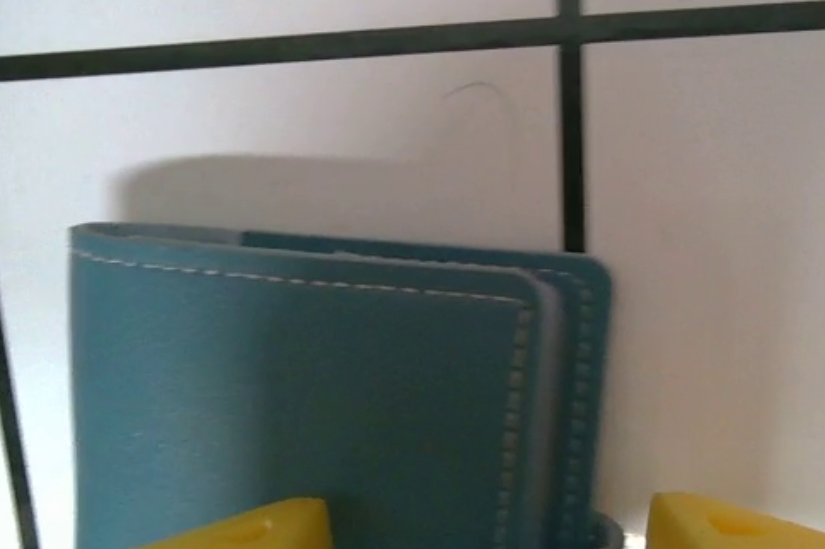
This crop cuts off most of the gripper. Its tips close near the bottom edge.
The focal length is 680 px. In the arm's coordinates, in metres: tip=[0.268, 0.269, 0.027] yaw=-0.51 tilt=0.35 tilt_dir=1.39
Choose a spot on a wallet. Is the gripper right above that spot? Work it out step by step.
Wallet: pixel (399, 382)
Where the gripper would land: (488, 531)
Gap right in the picture ~ -0.012 m
Gap up in the picture ~ 0.021 m
Picture right, in the arm's axes = (cos(yaw), sin(yaw)) = (cos(-0.51), sin(-0.51)) = (0.873, -0.488)
Picture up, in the arm's axes = (-sin(yaw), cos(yaw)) = (0.488, 0.873)
Move = gap right * picture right + gap up * picture up = -0.012 * (0.873, -0.488) + 0.021 * (0.488, 0.873) = (0.000, 0.024) m
Target = tip + move = (0.268, 0.269) + (0.000, 0.024) = (0.268, 0.293) m
Distance to move = sqrt(0.000**2 + 0.024**2) = 0.024 m
Lined up (within 0.02 m)? 0.024 >= 0.02, so no
